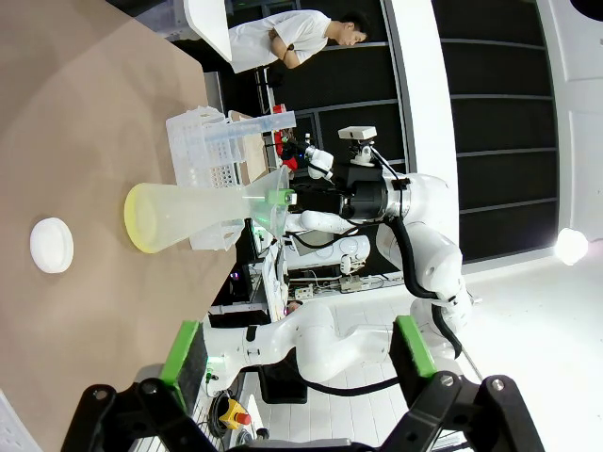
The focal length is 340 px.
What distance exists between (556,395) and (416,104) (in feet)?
12.21

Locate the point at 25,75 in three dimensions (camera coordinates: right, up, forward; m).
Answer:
(-0.269, 0.153, 0.229)

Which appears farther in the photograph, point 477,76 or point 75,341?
point 477,76

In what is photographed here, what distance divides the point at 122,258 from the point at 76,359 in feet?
0.53

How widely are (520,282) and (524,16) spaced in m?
4.09

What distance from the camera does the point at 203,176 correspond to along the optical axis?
24.56 inches

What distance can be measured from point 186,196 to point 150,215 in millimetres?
60

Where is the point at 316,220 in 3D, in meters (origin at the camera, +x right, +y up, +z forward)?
(0.092, 0.065, 1.993)

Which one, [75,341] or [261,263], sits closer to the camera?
[75,341]

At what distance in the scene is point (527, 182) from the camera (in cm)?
448.5

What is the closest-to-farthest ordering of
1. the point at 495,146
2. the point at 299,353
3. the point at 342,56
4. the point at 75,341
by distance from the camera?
the point at 75,341 → the point at 299,353 → the point at 342,56 → the point at 495,146

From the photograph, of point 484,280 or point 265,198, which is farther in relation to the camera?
point 484,280

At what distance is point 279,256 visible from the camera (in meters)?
2.57

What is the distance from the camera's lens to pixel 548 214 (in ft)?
15.35

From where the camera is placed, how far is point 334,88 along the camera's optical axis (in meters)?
4.05

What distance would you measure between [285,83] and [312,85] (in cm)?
33.3

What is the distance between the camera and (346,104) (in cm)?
412.1

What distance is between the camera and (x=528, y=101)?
4.05 metres

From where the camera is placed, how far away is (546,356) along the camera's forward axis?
9.229 ft

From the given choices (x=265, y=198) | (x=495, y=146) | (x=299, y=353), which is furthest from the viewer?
(x=495, y=146)

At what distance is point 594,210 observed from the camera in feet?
12.40

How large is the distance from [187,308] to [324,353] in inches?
14.88

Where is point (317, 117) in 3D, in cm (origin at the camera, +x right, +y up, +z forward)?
(21.4, 147.6, 421.6)
